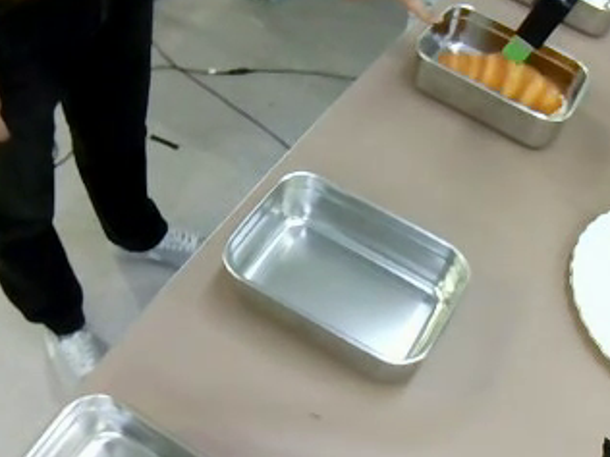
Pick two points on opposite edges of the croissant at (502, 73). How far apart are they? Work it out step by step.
Physical size: about 12.9 cm
Endpoints: (459, 52), (561, 103)
Size in pixels = sqrt((561 - 459)^2 + (103 - 52)^2) = 114 px
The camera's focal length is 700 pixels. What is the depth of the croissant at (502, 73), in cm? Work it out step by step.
Depth = focal length * physical size / size in pixels = 700 * 12.9 / 114 = 79.2 cm
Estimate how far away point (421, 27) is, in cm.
82.5
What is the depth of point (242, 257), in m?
0.571
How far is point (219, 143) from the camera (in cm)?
186.8
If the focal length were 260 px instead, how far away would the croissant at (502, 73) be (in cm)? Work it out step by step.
Depth = focal length * physical size / size in pixels = 260 * 12.9 / 114 = 29.4 cm
